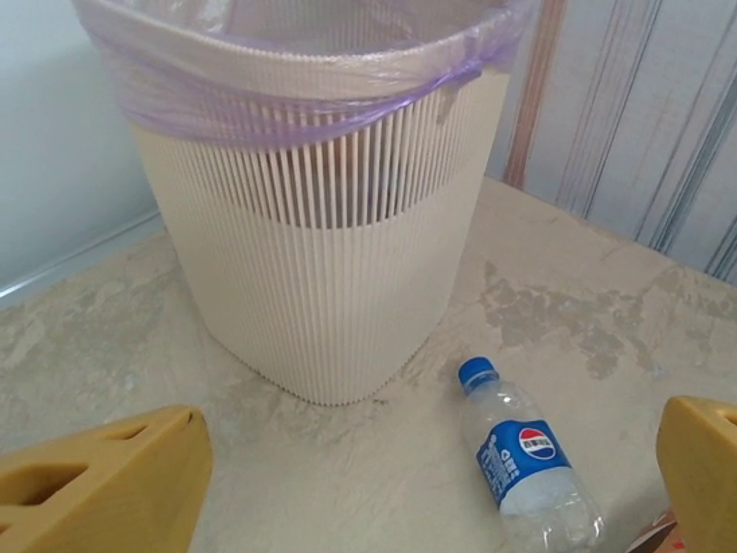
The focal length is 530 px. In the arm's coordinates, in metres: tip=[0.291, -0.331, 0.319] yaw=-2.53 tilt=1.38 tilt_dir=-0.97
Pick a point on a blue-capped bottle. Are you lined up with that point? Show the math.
Blue-capped bottle: pixel (531, 464)
Where the gripper would land if lowered vertically: below the picture
Error right in the picture ≈ 0.090 m
Error up in the picture ≈ 0.131 m
Picture right, in the arm's axes = (cos(yaw), sin(yaw)) = (cos(-2.53), sin(-2.53)) = (-0.819, -0.574)
Picture up, in the arm's axes = (-sin(yaw), cos(yaw)) = (0.574, -0.819)
Move = error right · picture right + error up · picture up = 0.090 · (-0.819, -0.574) + 0.131 · (0.574, -0.819) = (0.001, -0.159) m
Target = tip + move = (0.291, -0.331) + (0.001, -0.159) = (0.292, -0.490) m
Length of the move = √(0.001² + (-0.159)²) = 0.159 m
Lined up (within 0.02 m)? 0.159 ≥ 0.02, so no
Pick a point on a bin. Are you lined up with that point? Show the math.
Bin: pixel (324, 291)
Where the gripper would land if lowered vertically: below the picture
Error right in the picture ≈ -0.053 m
Error up in the picture ≈ 0.187 m
Picture right, in the arm's axes = (cos(yaw), sin(yaw)) = (cos(-2.53), sin(-2.53)) = (-0.819, -0.574)
Picture up, in the arm's axes = (-sin(yaw), cos(yaw)) = (0.574, -0.819)
Move = error right · picture right + error up · picture up = -0.053 · (-0.819, -0.574) + 0.187 · (0.574, -0.819) = (0.151, -0.123) m
Target = tip + move = (0.291, -0.331) + (0.151, -0.123) = (0.442, -0.454) m
Length of the move = √(0.151² + (-0.123)²) = 0.195 m
Lined up (within 0.02 m)? 0.195 ≥ 0.02, so no
